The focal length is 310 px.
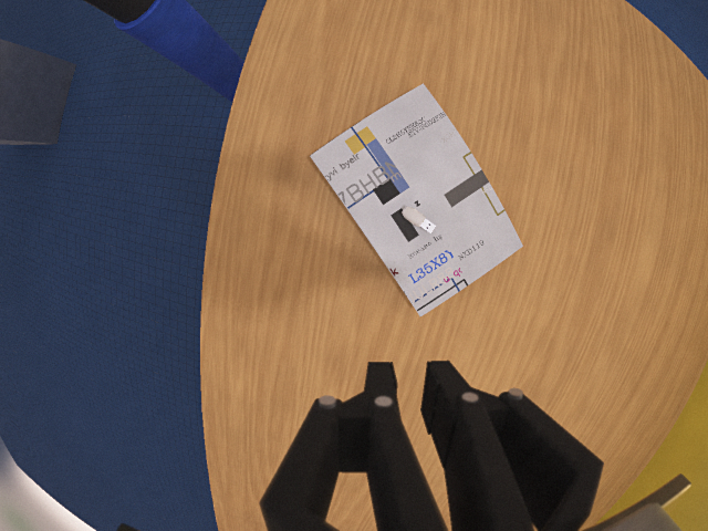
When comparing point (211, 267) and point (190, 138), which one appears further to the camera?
point (190, 138)

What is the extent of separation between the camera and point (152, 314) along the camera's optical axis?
1.055 meters

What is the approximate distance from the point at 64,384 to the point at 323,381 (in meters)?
2.087

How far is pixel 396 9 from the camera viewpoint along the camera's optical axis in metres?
0.243

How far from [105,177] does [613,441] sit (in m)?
1.781

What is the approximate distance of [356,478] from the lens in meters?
0.370

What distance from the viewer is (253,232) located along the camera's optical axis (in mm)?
299

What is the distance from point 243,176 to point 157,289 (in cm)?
101.3

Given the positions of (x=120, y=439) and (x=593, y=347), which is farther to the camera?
(x=120, y=439)

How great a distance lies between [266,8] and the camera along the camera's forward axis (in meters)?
0.244

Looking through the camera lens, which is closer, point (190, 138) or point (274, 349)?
point (274, 349)

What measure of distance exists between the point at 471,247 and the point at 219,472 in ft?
1.623

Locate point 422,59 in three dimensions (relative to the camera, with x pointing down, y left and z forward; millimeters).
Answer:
(-210, -69, 256)

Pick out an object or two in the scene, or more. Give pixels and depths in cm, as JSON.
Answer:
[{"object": "plug", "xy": [417, 219], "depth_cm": 25.0}, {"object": "book", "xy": [427, 181], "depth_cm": 25.5}]

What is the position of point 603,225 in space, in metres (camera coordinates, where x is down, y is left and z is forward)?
(-0.049, -0.306, 0.284)

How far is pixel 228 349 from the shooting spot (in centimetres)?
32.8

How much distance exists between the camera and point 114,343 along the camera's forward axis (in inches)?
43.26

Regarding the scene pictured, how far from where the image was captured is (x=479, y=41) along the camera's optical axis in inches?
9.74
